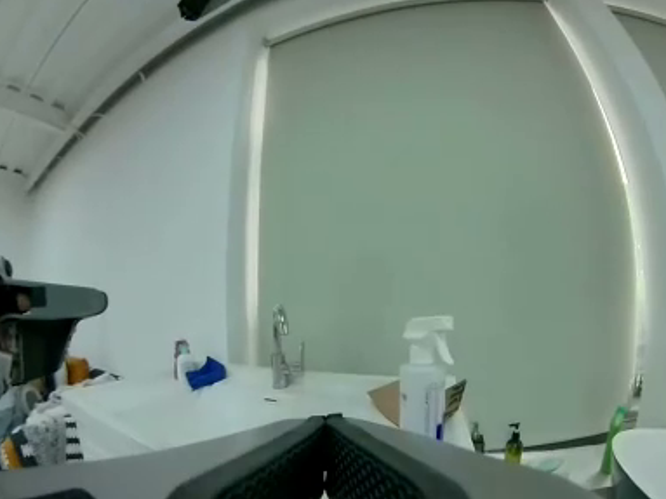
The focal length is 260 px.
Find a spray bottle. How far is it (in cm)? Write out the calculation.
Pixel: (423, 376)
Edge pixels: (400, 373), (445, 378)
Apparent size = √((445 − 400)² + (378 − 373)²) = 45 px
Real size ≈ 5.8 cm
Distance = focal length × real size / apparent size = 260 × 5.8 / 45 = 33.5 cm
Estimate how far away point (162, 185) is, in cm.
115.8
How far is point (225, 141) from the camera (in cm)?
103.3
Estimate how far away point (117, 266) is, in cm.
126.0
